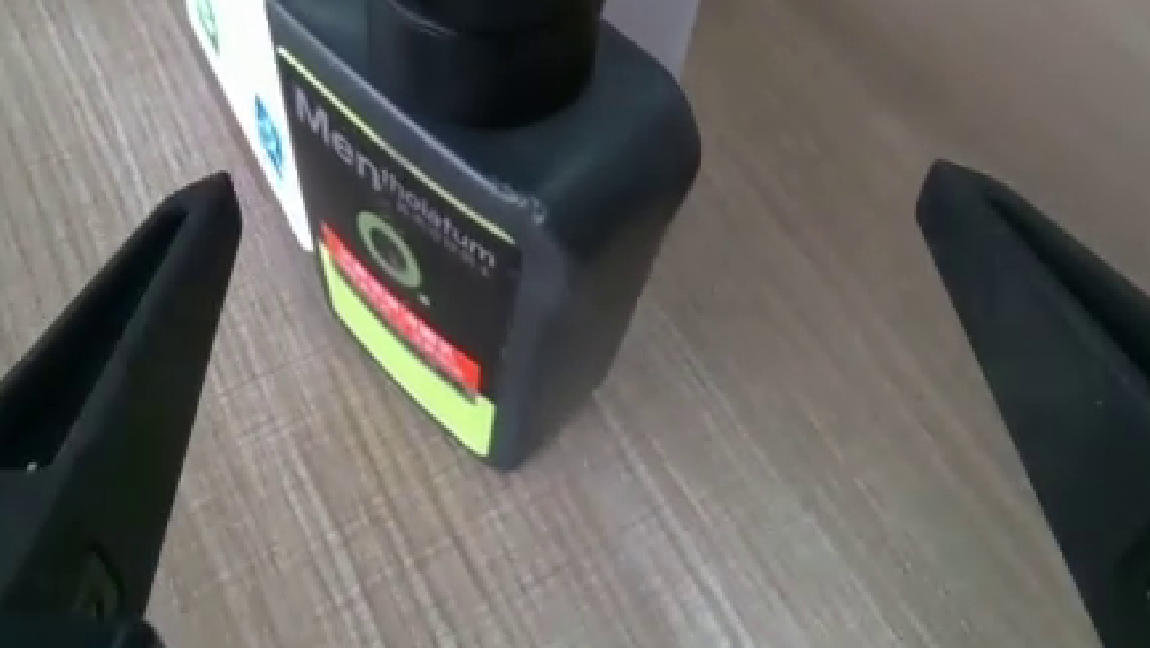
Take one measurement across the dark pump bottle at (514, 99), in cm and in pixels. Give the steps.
Physical span ~ 6.3 cm
Opposite edges: (293, 149), (659, 68)
Apparent span = sqrt((659 - 293)**2 + (149 - 68)**2) = 375 px
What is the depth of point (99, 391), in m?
0.085
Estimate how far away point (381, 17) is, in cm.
11.5
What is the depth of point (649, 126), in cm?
12.5
